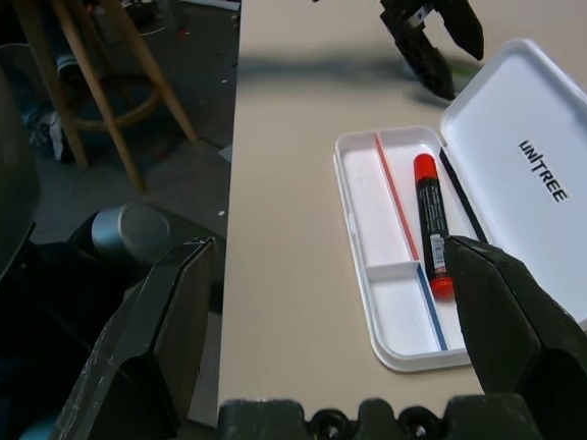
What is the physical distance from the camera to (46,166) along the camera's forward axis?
1.619 m

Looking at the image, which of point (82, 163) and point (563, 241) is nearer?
point (563, 241)

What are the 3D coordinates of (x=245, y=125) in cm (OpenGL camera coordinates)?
(-4.5, 8.7, -37.3)

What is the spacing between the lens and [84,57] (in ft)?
3.857

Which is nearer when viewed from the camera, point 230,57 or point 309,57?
point 309,57

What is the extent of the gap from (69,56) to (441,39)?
3.973 ft

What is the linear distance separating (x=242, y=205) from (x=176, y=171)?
1.306 meters

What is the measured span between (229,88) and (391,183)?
1.744m

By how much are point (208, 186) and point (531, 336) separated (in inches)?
57.18

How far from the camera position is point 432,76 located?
36.8 centimetres

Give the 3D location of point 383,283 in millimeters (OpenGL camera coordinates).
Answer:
(57, -40, -251)

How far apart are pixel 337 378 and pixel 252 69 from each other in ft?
1.120

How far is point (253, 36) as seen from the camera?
48.8 cm

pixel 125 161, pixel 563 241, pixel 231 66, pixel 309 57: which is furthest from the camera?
pixel 231 66

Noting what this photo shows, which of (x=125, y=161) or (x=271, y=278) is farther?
(x=125, y=161)

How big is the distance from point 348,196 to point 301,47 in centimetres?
25.3

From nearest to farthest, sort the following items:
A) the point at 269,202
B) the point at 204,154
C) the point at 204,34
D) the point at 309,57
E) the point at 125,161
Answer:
the point at 269,202, the point at 309,57, the point at 125,161, the point at 204,154, the point at 204,34

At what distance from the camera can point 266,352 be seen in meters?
0.230

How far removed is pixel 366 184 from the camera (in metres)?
0.310

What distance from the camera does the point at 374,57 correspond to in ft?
1.440

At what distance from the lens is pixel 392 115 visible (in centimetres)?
36.8

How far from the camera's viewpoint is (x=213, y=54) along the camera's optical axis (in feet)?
7.039

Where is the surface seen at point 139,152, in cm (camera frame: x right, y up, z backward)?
(-62.0, 27.2, -162.3)
